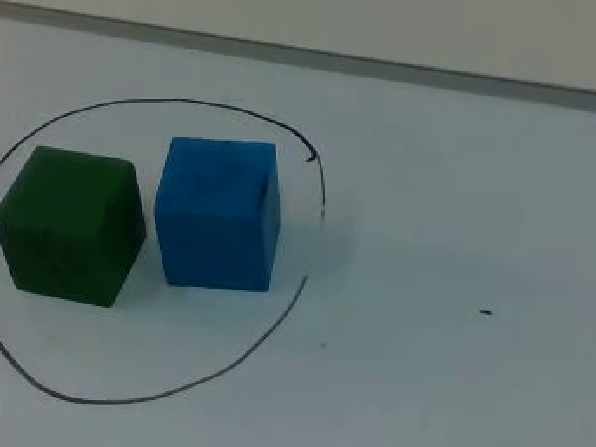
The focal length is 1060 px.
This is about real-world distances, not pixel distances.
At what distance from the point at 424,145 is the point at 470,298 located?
0.353ft

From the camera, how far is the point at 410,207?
528 mm

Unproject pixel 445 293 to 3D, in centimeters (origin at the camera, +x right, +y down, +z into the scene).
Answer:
(6.8, 3.2, 48.8)

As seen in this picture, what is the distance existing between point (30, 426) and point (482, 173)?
25.6 cm

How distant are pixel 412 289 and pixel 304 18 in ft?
0.757

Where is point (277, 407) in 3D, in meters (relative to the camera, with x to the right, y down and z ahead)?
(-0.009, 0.078, 0.445)

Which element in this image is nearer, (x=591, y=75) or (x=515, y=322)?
(x=515, y=322)

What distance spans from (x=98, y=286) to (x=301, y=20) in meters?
0.250

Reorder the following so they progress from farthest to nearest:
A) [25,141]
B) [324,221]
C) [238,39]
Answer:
[238,39] → [25,141] → [324,221]

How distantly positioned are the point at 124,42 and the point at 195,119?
86 millimetres

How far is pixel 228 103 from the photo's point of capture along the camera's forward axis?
592 mm

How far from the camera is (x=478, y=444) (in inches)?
16.91

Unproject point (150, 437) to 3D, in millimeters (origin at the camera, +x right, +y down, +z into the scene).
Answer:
(-62, 90, 436)

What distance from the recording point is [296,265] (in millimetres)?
503

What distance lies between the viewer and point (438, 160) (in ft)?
1.812

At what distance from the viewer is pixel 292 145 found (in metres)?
0.565

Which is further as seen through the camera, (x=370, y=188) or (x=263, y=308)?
(x=370, y=188)

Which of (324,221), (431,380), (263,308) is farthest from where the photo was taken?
(324,221)

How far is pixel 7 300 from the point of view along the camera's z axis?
1.620ft

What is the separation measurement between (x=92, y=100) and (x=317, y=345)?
217mm

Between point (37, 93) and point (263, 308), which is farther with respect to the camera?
point (37, 93)

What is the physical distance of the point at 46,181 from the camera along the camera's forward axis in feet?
1.557

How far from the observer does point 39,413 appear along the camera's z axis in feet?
1.469
